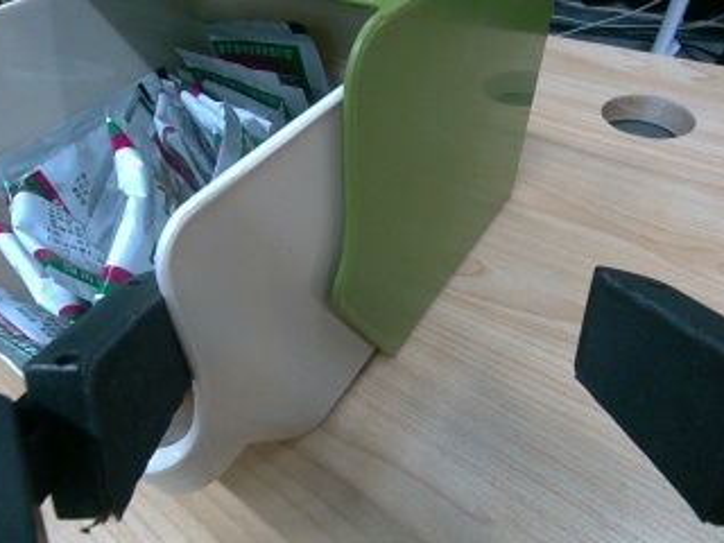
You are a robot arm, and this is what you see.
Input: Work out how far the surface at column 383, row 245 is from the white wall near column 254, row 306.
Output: 56 millimetres
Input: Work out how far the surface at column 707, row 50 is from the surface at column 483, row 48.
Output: 1899 millimetres
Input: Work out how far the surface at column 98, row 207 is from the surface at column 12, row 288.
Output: 43 millimetres
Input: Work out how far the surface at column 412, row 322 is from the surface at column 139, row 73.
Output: 147 millimetres
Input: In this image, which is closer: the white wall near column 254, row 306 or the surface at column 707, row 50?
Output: The white wall near column 254, row 306
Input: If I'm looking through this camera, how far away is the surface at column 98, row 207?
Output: 175 millimetres
